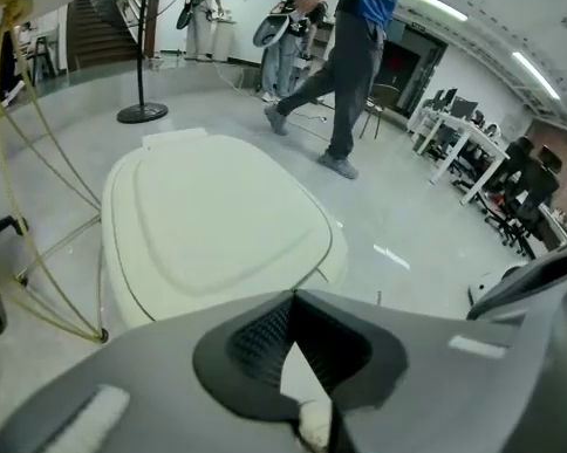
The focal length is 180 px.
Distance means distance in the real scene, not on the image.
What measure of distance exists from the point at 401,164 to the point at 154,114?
7.601ft

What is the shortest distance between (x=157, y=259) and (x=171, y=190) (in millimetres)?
71

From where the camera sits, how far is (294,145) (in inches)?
46.48

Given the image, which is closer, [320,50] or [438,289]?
[438,289]

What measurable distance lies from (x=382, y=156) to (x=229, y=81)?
2.139 meters

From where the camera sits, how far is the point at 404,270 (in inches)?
26.94

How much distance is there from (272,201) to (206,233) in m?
0.070

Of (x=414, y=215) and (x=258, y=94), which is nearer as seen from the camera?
(x=414, y=215)

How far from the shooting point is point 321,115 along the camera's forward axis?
6.504 ft

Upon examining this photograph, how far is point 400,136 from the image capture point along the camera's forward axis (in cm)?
272.6

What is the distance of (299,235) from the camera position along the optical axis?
0.508 ft

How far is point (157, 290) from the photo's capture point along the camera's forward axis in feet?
0.326

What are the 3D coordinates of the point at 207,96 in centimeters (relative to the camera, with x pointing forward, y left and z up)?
(151.9, 83.6, 136.5)

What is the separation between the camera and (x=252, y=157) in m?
0.218

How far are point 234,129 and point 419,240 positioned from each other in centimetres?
140.2

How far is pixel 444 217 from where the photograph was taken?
1.120m

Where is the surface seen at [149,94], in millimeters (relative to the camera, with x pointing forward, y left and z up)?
(1174, 1307, 1203)

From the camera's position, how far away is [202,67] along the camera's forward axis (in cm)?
141.6

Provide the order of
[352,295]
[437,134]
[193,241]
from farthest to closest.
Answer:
[437,134]
[352,295]
[193,241]

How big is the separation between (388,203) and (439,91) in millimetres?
3970

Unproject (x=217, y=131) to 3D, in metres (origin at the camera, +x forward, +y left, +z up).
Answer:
(1.049, 0.454, 0.627)

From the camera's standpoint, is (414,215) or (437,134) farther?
(437,134)

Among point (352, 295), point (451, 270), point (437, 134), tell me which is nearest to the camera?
point (352, 295)
